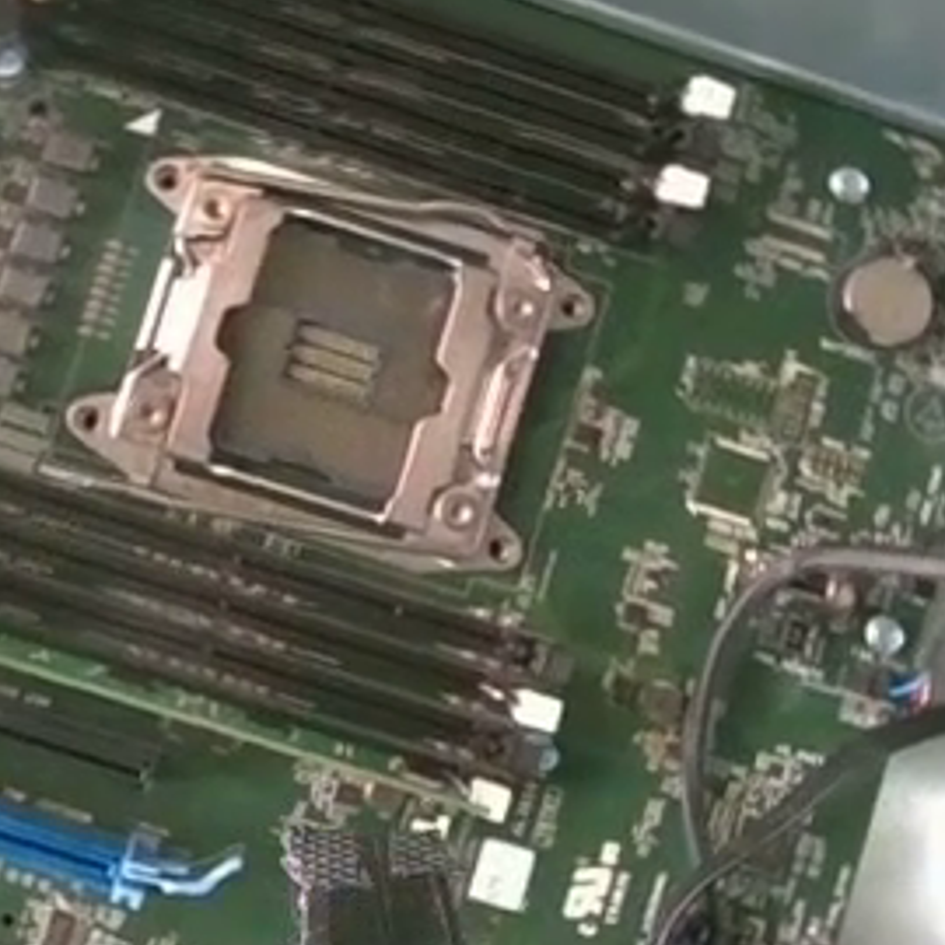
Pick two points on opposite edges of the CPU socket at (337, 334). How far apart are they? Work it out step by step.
Physical span: about 7.5 cm
Edges: (290, 522), (374, 193)
Span in the image = sqrt((374 - 290)^2 + (522 - 193)^2) = 340 px
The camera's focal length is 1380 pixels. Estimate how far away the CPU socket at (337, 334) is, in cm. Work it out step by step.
Distance from the camera = focal length * physical span / span in the image = 1380 * 7.5 / 340 = 30.4 cm
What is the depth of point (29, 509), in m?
0.299
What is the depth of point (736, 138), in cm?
31.5
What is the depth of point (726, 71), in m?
0.315
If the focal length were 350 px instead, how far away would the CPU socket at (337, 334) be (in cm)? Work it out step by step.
Distance from the camera = focal length * physical span / span in the image = 350 * 7.5 / 340 = 7.7 cm
